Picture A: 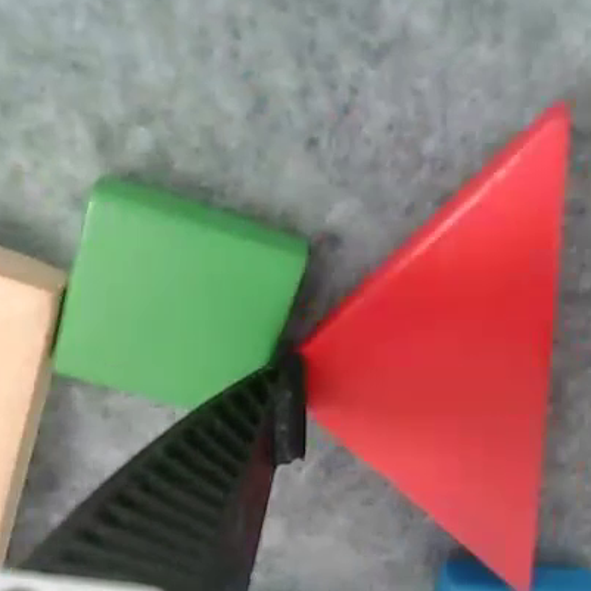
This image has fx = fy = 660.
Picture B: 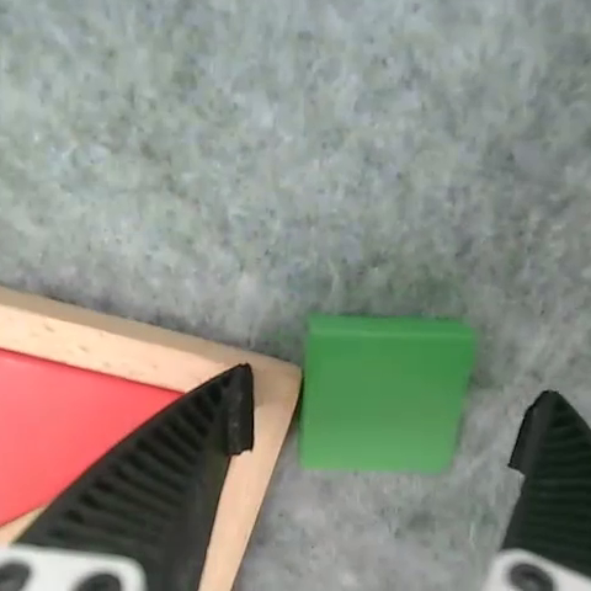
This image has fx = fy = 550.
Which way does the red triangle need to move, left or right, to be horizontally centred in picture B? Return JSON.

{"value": "right"}

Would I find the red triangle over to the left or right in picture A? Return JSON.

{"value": "right"}

